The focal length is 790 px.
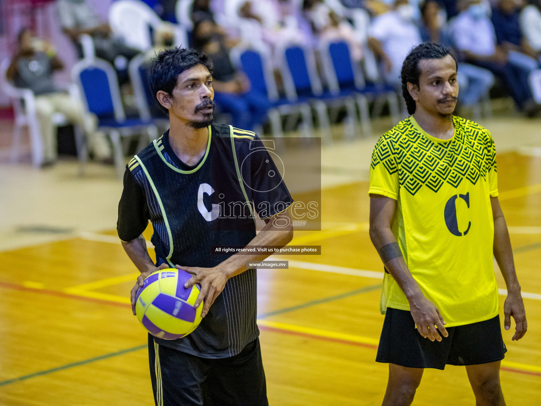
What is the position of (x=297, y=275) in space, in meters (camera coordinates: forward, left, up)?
(5.95, -0.20, -0.55)

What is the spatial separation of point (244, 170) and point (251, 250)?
281 millimetres

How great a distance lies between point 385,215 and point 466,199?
0.29 meters

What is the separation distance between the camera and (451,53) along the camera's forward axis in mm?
2863

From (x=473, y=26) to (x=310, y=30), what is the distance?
2769 mm

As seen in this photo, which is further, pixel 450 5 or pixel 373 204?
pixel 450 5

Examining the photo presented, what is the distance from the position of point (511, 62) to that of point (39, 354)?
11.2 metres

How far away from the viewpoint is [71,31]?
11320 millimetres

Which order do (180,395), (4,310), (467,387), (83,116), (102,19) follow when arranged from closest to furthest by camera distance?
(180,395) → (467,387) → (4,310) → (83,116) → (102,19)

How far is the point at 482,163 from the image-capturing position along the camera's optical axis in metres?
2.81

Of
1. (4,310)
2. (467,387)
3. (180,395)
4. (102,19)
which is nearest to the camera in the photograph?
(180,395)

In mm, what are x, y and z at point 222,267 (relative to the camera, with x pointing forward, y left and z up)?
(2642, 162, -216)

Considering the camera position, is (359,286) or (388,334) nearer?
(388,334)

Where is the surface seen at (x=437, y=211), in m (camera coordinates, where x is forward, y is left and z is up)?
(2.75, -0.58, -0.03)

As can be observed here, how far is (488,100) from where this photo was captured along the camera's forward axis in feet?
45.7

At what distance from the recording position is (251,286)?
2.83 meters

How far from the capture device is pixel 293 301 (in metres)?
5.29

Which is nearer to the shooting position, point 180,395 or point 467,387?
point 180,395

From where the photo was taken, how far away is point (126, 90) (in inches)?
447

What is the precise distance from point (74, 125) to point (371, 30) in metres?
4.95

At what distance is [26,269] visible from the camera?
20.7ft

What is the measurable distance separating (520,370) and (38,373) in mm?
2501

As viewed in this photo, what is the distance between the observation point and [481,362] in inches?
109
